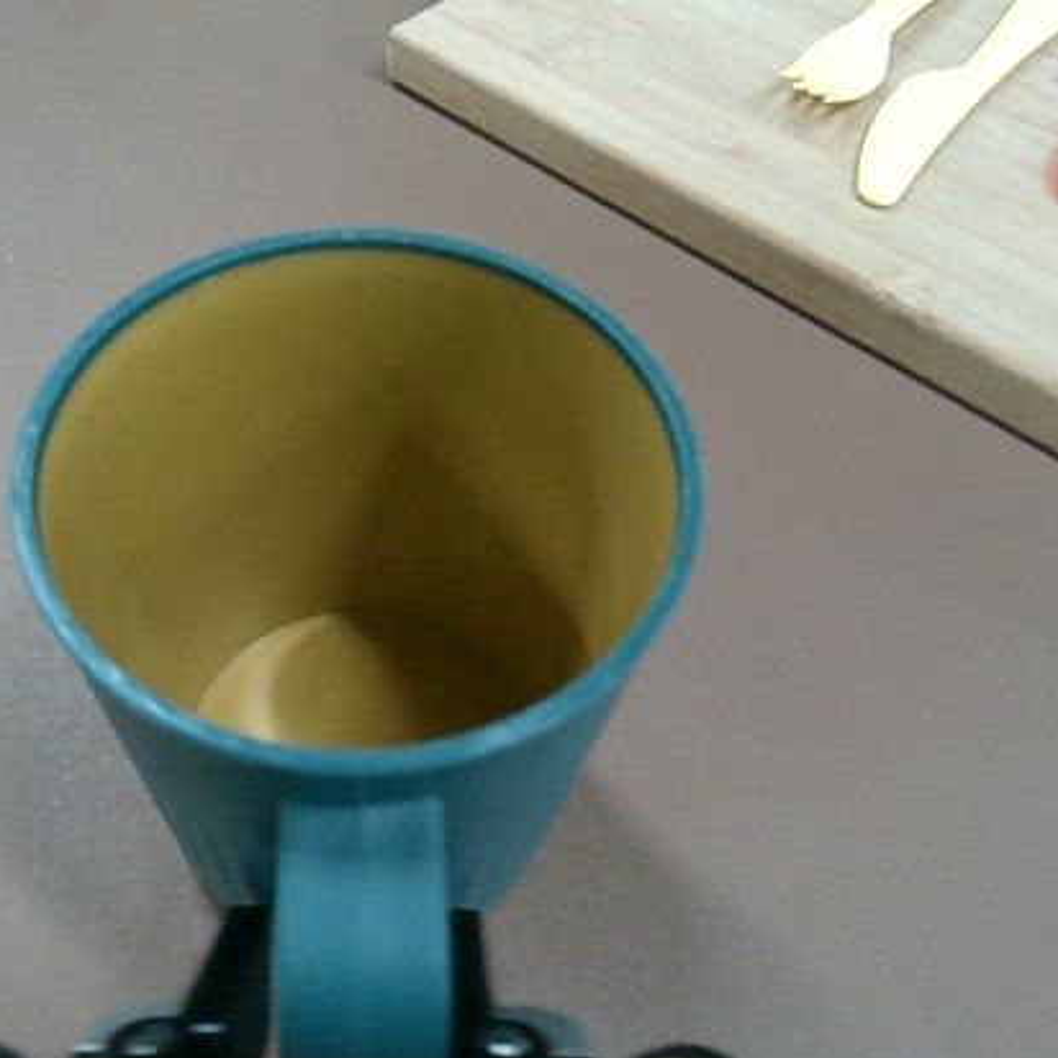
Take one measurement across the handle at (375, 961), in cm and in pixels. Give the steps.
Actual size ≈ 1.7 cm
Endpoints: (274, 965), (446, 959)
Size in pixels = sqrt((446 - 274)^2 + (965 - 959)^2) = 172 px
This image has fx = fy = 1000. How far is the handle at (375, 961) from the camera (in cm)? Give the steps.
Depth = focal length * actual size / size in pixels = 1000 * 1.7 / 172 = 9.9 cm
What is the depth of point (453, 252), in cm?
13.6
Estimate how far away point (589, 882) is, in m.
0.192
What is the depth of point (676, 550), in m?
0.117
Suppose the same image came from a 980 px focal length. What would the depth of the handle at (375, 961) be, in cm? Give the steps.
Depth = focal length * actual size / size in pixels = 980 * 1.7 / 172 = 9.7 cm
